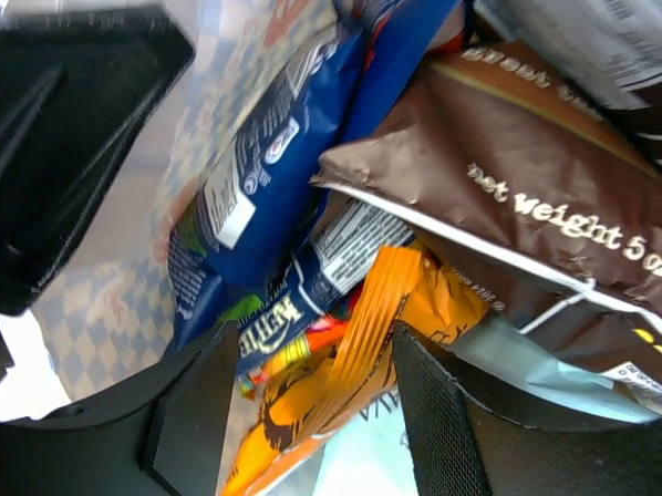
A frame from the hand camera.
Input: Is the dark brown packet seen at <507, 212> left or right of the robot hand? Use a full sentence.
Output: The lateral correction needed for the dark brown packet seen at <507, 212> is to the right.
Input: Where does the orange packet seen at <396, 292> sit, left or right, with respect to the gripper? Use a full sentence.
Output: To center on the orange packet seen at <396, 292>, the arm must translate right.
Input: The gripper must shift which way to line up with the dark blue packet seen at <276, 188>, left or right? Use a full sentence.
Output: With respect to the fingers, the dark blue packet seen at <276, 188> is located on the left.
